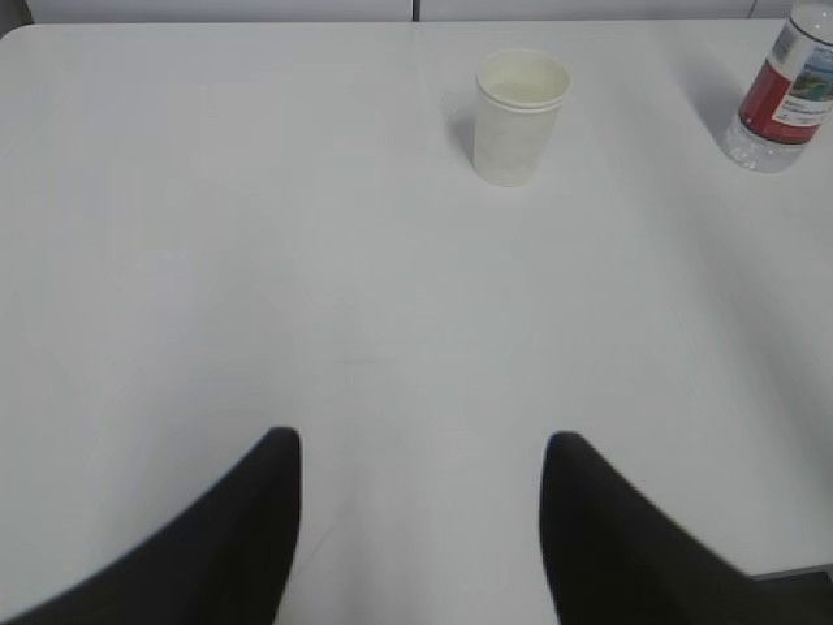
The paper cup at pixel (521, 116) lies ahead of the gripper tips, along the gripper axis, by 36.9 centimeters.
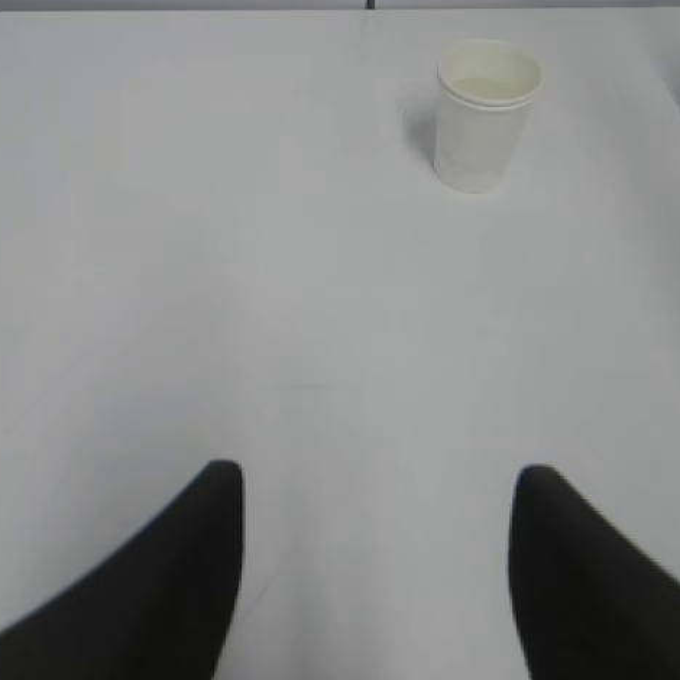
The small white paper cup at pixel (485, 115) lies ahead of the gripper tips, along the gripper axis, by 36.9 centimeters.
